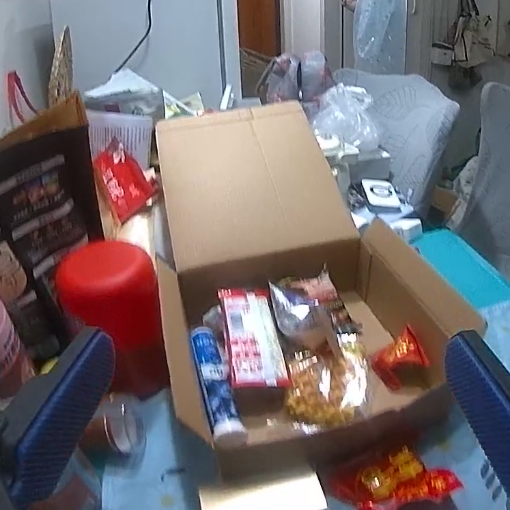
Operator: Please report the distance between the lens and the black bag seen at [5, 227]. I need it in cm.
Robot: 37.1 centimetres
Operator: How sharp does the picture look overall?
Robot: Somewhat soft and blurry
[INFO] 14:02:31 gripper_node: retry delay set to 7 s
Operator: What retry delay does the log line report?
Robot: 7 s
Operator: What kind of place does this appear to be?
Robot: It looks like a cluttered room in a home, with a crowded table and chairs.
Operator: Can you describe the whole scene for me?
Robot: An open cardboard box holding snack packets and a blue tube sits on a table with a light blue covering. Around it are a red container, a dark bag and some red packets, and the dark blue gripper tips show at the left and right edges. Behind the box are more clutter, plastic bags and pale patterned chairs.
